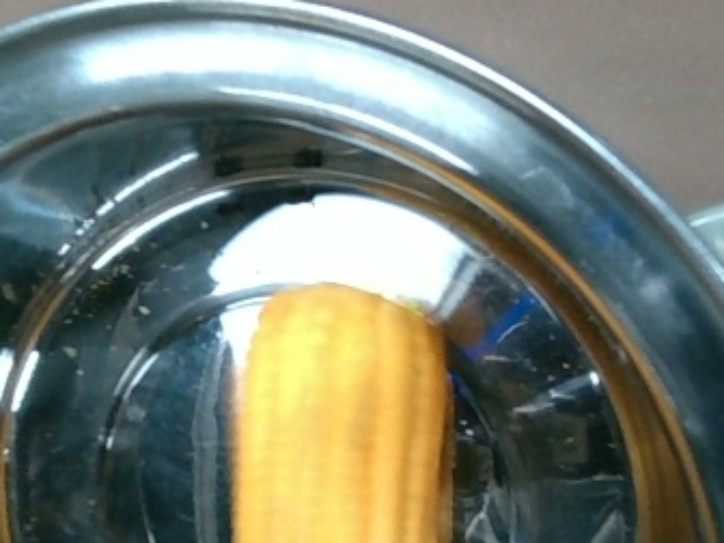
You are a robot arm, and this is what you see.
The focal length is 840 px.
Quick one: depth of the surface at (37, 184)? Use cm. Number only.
19.5
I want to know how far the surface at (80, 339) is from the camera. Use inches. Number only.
9.5
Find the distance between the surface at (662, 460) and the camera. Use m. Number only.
0.162
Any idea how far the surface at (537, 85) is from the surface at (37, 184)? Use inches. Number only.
6.1
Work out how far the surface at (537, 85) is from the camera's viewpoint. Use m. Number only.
0.269
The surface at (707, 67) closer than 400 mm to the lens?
Yep
